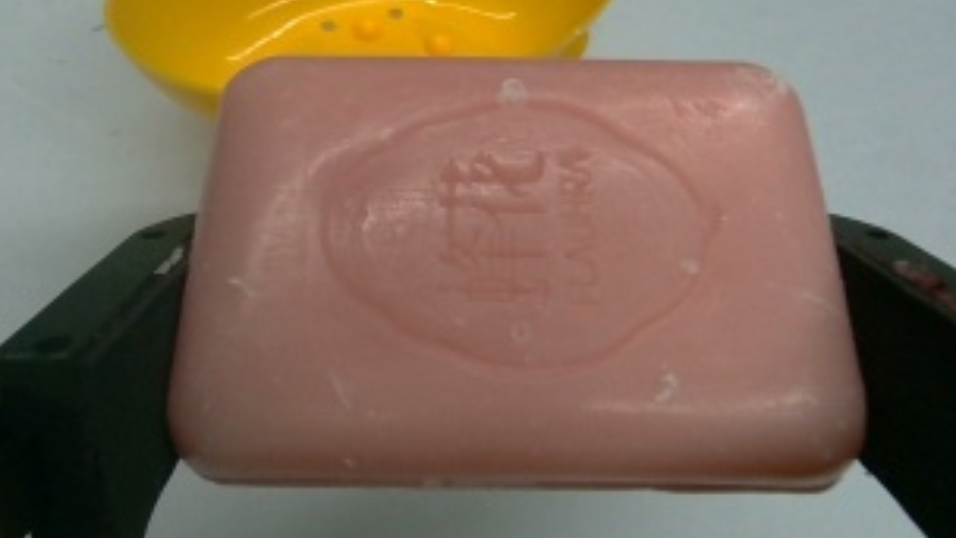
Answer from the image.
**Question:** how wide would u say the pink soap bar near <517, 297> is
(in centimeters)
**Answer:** 4.5 cm

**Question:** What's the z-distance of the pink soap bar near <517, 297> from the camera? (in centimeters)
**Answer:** 6.8 cm

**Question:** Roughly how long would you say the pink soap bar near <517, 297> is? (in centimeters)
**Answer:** 6.8 cm

